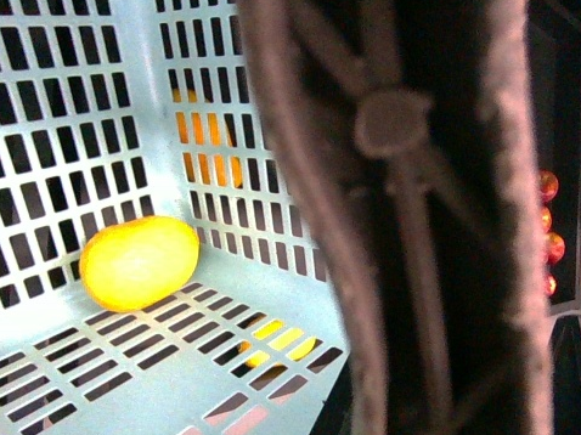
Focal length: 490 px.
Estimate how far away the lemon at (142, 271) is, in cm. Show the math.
Actual span ≈ 5.4 cm
Endpoints: (130, 221), (151, 303)
Span in pixels = √((151 - 130)² + (303 - 221)²) = 85 px
Distance = focal length · actual span / span in pixels = 490 · 5.4 / 85 = 31.1 cm
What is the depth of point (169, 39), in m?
0.294
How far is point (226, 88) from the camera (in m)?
0.283
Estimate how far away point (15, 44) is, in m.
0.256
